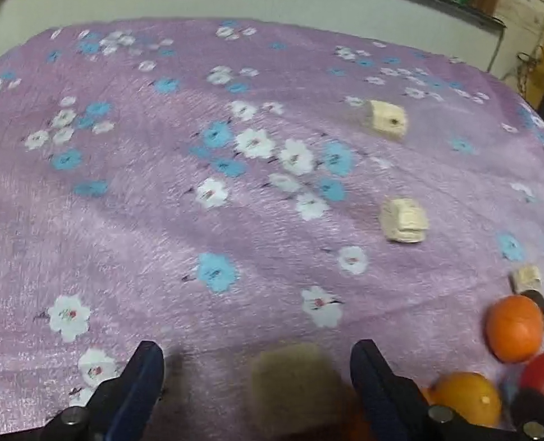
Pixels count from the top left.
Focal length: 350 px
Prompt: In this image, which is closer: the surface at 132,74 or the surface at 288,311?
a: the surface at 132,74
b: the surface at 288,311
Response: b

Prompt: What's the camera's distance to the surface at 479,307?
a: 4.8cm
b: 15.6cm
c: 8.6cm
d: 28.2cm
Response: b

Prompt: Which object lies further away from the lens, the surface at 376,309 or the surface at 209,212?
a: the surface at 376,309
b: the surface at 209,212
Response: b

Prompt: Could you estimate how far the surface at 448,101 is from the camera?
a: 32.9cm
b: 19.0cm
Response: a

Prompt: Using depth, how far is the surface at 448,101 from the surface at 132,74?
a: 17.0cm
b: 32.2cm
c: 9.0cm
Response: b

